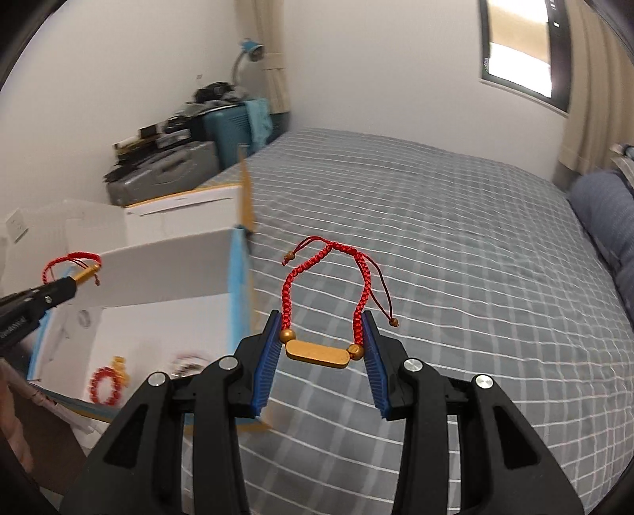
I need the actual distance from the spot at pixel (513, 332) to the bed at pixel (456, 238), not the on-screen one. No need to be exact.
That's roughly 28cm.
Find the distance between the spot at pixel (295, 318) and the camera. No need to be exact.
About 34cm.
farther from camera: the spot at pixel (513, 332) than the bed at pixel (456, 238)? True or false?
False
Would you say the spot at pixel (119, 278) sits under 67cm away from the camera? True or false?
True
